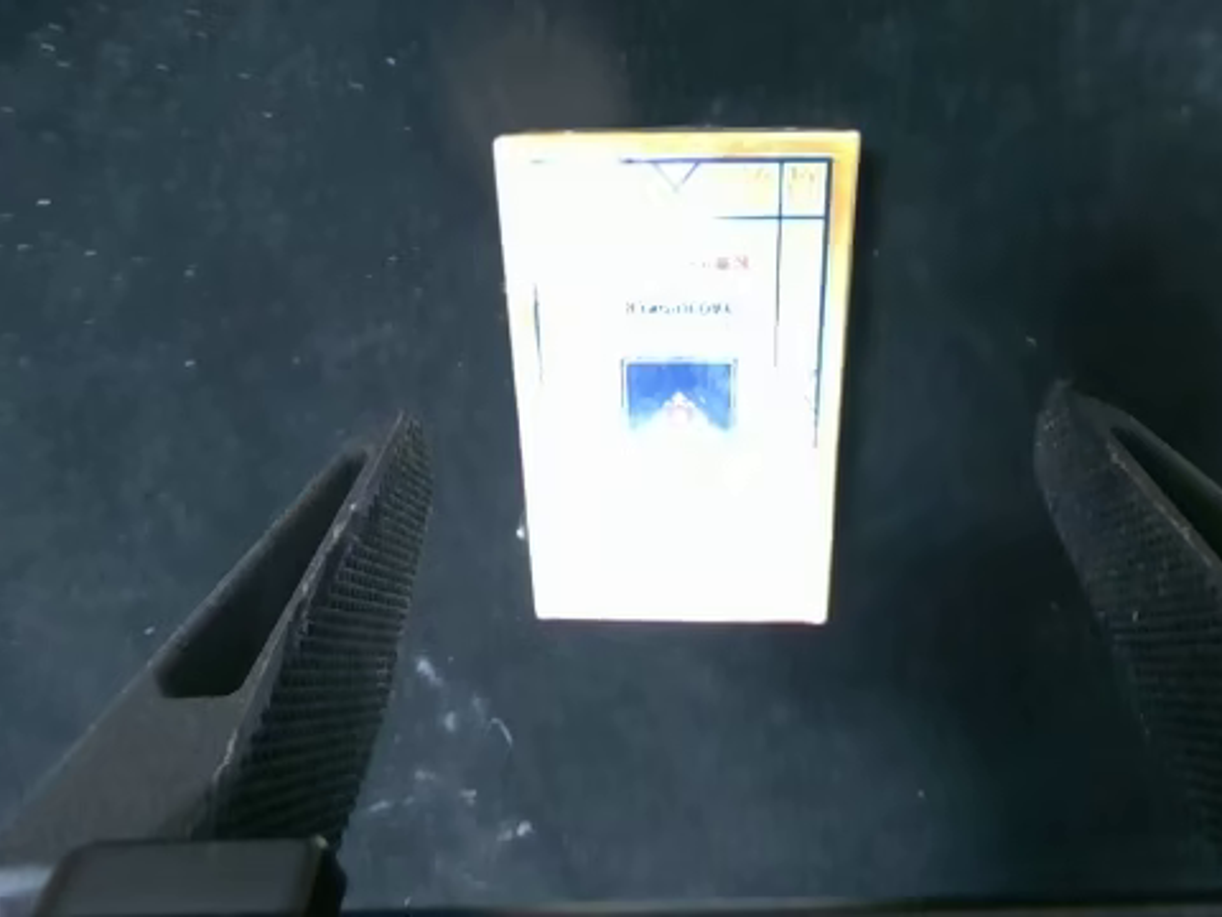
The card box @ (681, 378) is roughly 6.0 cm across.
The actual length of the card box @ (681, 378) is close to 9.5 cm.
